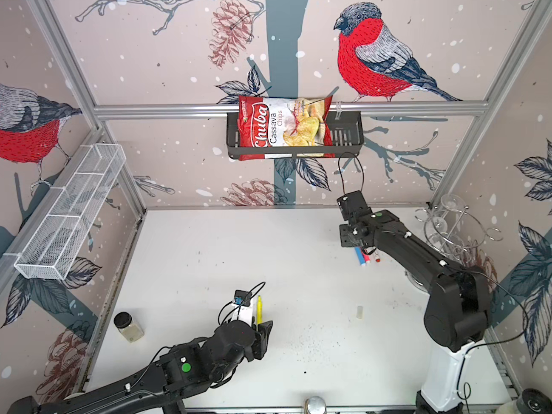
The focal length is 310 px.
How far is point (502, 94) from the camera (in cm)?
89.5
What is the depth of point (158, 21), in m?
0.798
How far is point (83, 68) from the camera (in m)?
0.864
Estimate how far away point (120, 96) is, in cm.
92.3
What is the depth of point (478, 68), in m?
0.881
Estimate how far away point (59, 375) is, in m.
0.809
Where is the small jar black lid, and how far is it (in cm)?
(122, 320), 83.1 cm
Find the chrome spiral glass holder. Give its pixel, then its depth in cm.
(451, 229), 116.2 cm
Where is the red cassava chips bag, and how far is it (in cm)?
(268, 127), 89.8 cm
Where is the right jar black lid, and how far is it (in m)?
(533, 404), 0.677 m
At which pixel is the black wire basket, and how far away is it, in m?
(348, 132), 0.963 m
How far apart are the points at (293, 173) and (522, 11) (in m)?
0.750
